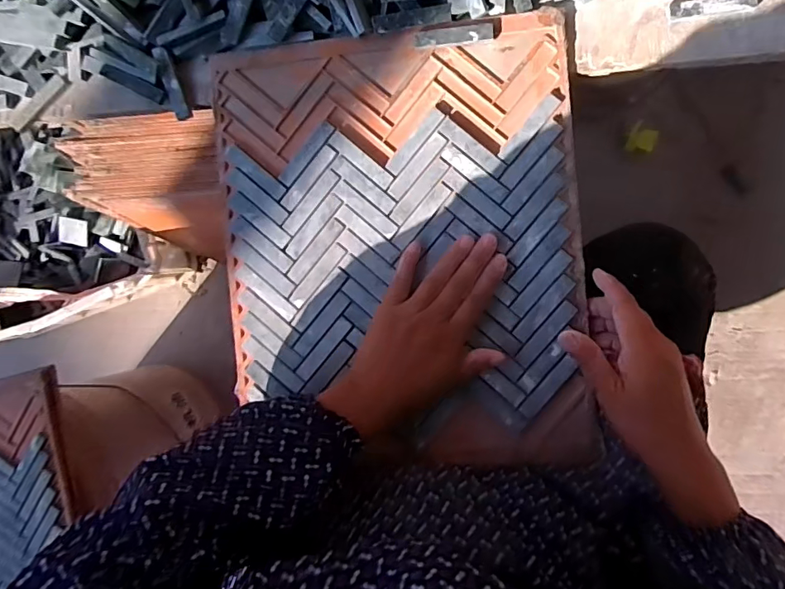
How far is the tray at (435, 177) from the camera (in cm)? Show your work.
Opposite edges: (435, 26), (435, 460)
Actual size ≈ 35.8 cm
Size in the image = 460 - 26 = 434 px
Focal length ≈ 500 px
Depth = focal length × actual size / size in the image = 500 × 35.8 / 434 = 41.2 cm
